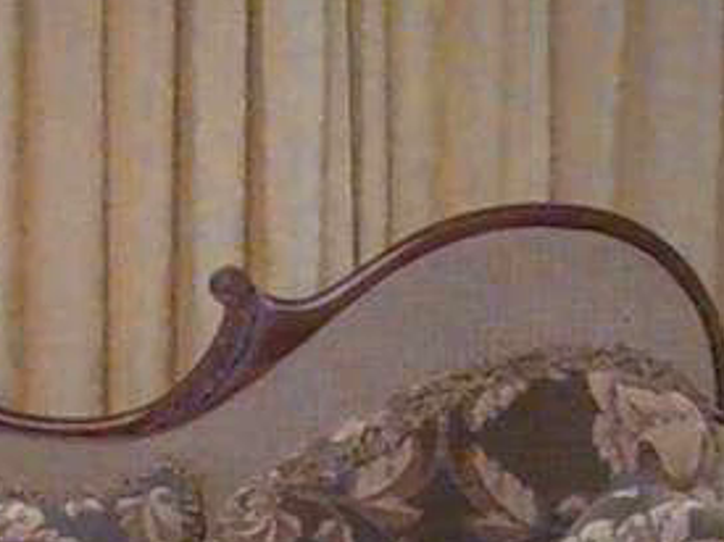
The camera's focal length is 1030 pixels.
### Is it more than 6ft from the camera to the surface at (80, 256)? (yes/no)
Yes.

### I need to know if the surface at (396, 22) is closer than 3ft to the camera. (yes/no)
No.

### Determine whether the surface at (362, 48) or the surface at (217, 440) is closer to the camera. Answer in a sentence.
The nearer one is the surface at (217, 440).

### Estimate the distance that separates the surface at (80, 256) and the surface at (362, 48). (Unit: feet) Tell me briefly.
Close to 2.5ft.

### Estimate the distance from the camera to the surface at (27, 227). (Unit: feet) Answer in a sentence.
The depth is 7.3ft.

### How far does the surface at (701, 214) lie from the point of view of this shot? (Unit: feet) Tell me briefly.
Maybe 7.6ft.

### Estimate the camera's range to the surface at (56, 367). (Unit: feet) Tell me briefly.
About 7.3ft from the camera.

